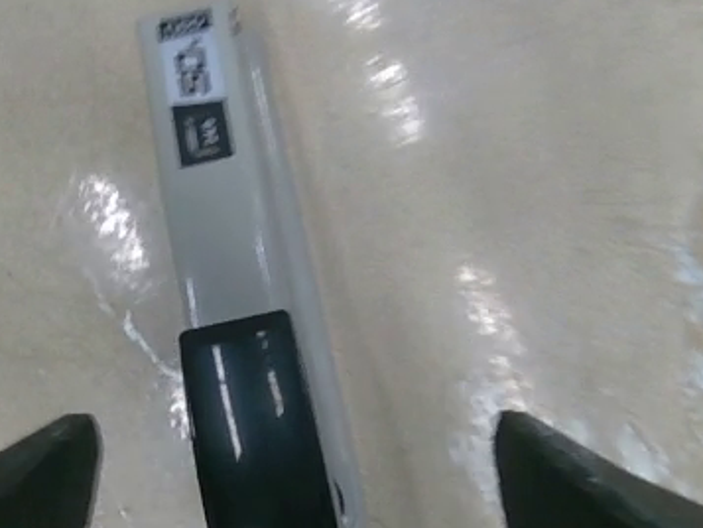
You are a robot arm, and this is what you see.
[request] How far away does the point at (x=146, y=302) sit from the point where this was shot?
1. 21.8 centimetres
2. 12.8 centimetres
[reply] 1
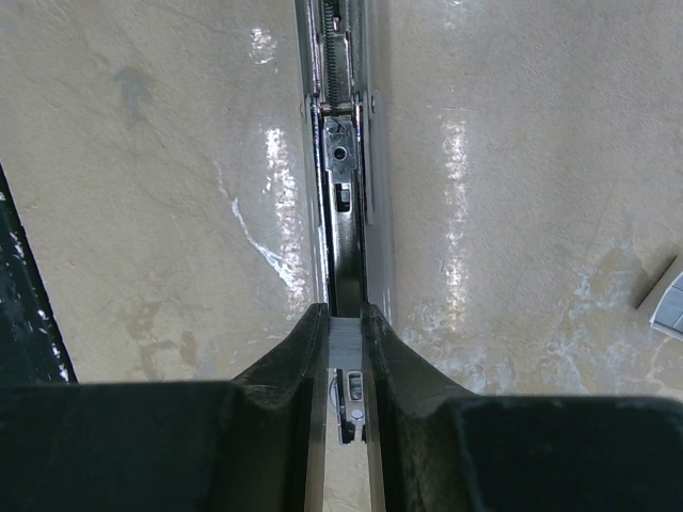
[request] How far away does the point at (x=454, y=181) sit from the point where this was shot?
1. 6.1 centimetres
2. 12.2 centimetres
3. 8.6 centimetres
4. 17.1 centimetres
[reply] 4
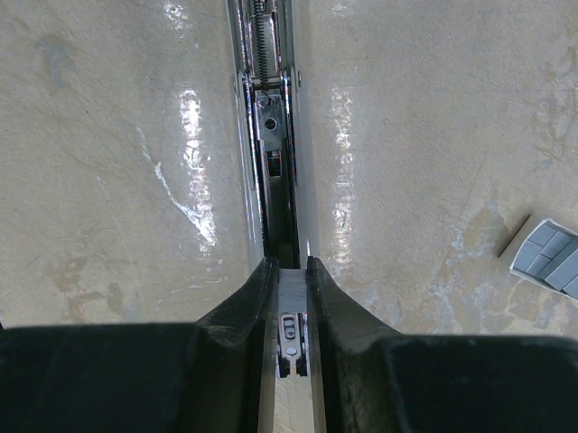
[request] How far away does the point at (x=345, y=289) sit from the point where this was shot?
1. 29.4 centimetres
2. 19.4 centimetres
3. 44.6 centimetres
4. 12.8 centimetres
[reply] 2
